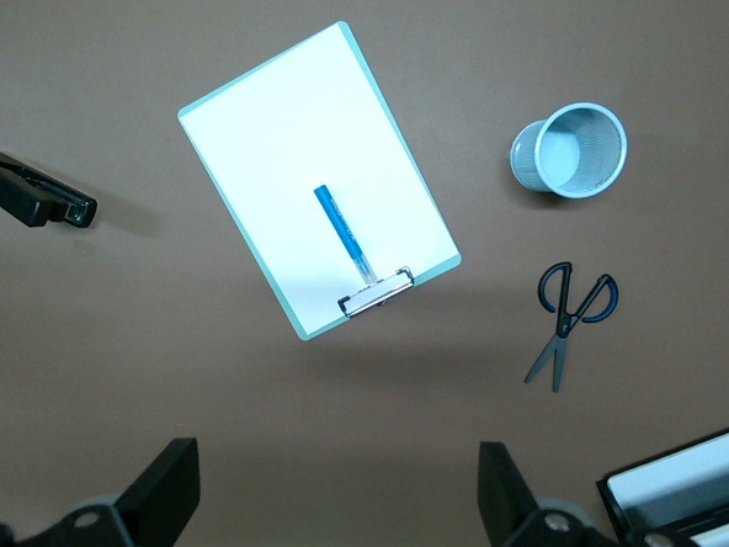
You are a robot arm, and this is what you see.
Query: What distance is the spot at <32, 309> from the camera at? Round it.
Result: ~0.60 metres
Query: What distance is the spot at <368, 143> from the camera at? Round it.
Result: ~0.56 metres
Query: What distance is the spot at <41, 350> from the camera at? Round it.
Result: ~0.61 metres
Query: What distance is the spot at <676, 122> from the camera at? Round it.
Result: ~0.54 metres
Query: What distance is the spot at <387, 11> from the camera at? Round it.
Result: ~0.54 metres
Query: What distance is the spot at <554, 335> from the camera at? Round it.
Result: ~0.58 metres
